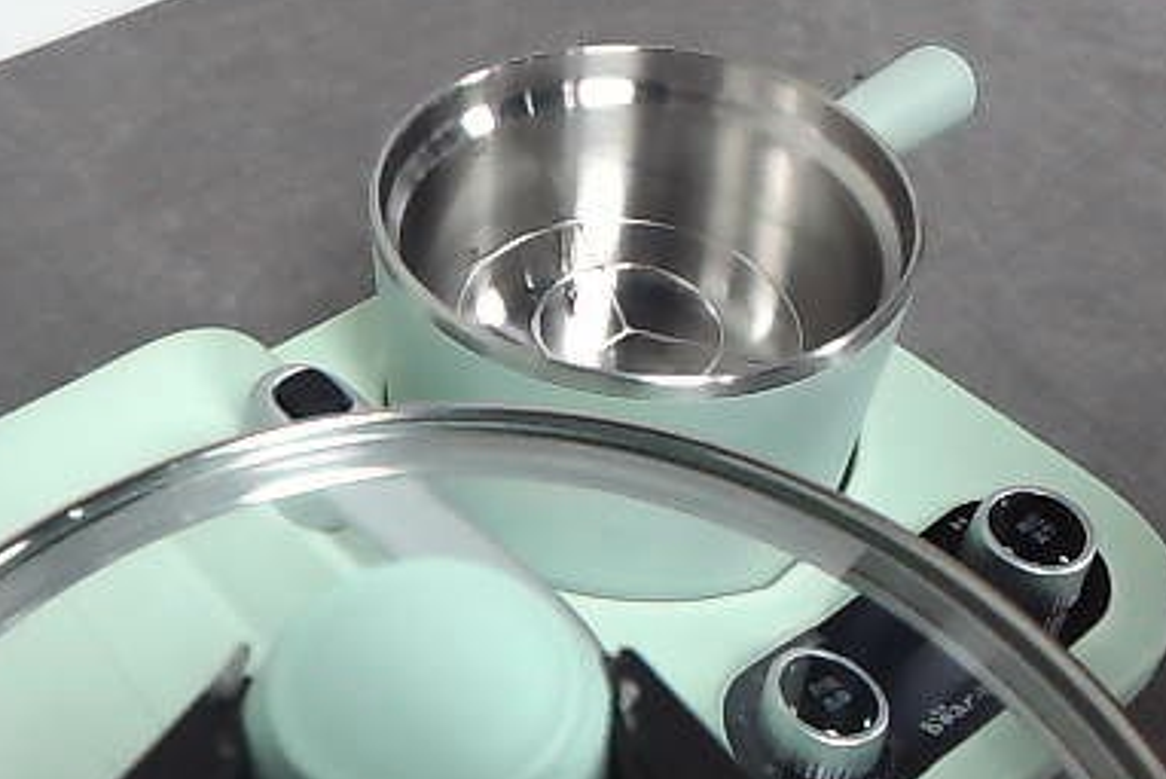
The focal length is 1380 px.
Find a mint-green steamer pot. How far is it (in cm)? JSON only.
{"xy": [660, 236], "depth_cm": 46.0}
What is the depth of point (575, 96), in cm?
45.4
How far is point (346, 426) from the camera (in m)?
0.20
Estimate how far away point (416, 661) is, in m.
0.11
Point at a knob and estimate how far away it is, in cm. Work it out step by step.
Location: (822, 707)
Edges: (758, 716), (886, 716)
Apparent size = 886 - 758 = 128 px
Physical size ≈ 3.1 cm
Distance from the camera = focal length × physical size / apparent size = 1380 × 3.1 / 128 = 33.4 cm
